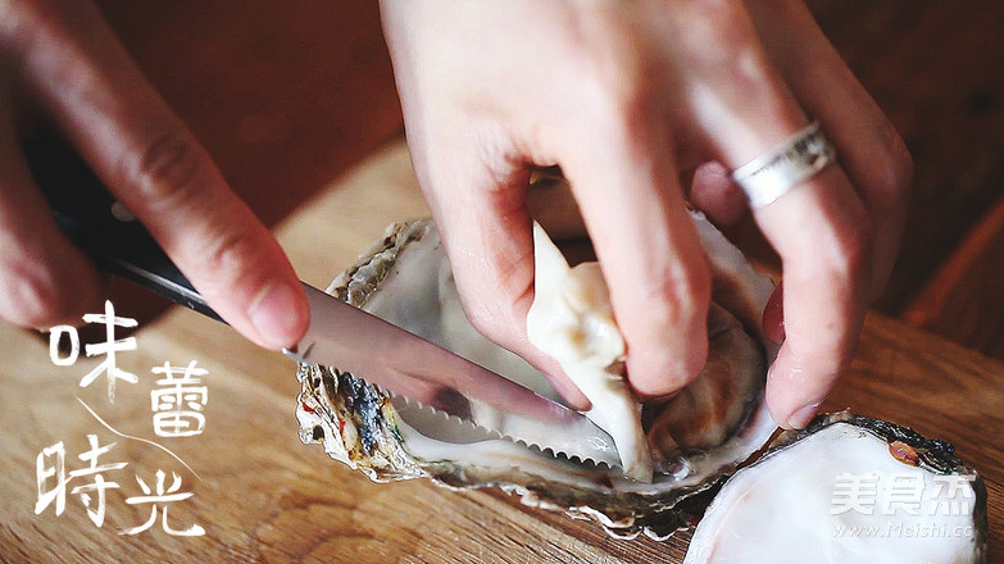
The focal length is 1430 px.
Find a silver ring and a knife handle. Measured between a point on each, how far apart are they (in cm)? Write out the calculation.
Silver ring: at (785, 165), depth ≈ 27.4 cm
Knife handle: at (104, 224), depth ≈ 26.9 cm
Offset across the image ≈ 13.0 cm
Depth offset = 27.4 - 26.9 = 0.5 cm
Straight-line distance = √(offset across the image² + depth offset²) = √(13.0² + 0.5²) = 13.0 cm
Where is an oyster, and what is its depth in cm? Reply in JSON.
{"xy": [519, 467], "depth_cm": 32.5}
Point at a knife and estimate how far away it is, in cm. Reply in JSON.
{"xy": [327, 322], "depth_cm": 30.1}
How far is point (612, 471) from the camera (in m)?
0.332
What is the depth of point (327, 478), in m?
0.365
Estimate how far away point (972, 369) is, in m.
0.379
